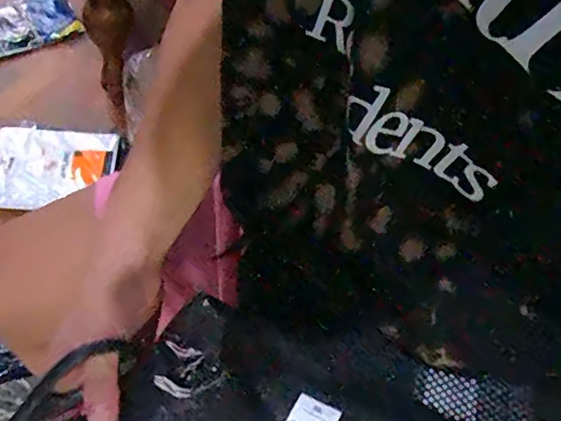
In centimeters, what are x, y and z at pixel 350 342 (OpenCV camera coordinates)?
(4.0, 7.9, 33.9)

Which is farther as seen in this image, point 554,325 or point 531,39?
point 554,325

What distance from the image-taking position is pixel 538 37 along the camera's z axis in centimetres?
21.0

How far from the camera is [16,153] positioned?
47.00 inches

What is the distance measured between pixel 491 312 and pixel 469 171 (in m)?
0.094

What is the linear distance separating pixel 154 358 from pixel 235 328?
55 millimetres

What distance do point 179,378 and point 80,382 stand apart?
0.200ft

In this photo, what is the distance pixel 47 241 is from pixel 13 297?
0.069m

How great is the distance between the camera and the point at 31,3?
154.4 centimetres

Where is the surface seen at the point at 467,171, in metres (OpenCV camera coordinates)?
(0.086, -0.019, 0.274)

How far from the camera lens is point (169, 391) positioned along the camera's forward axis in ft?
1.076

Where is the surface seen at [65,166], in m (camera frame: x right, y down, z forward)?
(-0.496, -0.100, 1.195)

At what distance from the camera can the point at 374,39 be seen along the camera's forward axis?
0.812 feet

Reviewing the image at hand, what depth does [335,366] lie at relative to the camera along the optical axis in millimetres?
336

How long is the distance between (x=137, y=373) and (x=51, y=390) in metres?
0.055

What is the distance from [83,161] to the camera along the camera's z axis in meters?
1.222

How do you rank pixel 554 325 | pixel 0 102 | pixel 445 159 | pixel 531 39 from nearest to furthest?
pixel 531 39
pixel 445 159
pixel 554 325
pixel 0 102

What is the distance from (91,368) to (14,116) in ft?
3.999

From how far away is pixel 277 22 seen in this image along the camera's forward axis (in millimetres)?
308

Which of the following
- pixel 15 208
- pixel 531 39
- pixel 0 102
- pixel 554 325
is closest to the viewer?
pixel 531 39

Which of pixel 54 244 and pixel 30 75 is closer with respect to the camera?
pixel 54 244

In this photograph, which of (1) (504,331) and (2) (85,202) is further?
(2) (85,202)

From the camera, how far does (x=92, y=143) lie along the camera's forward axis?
1.244m
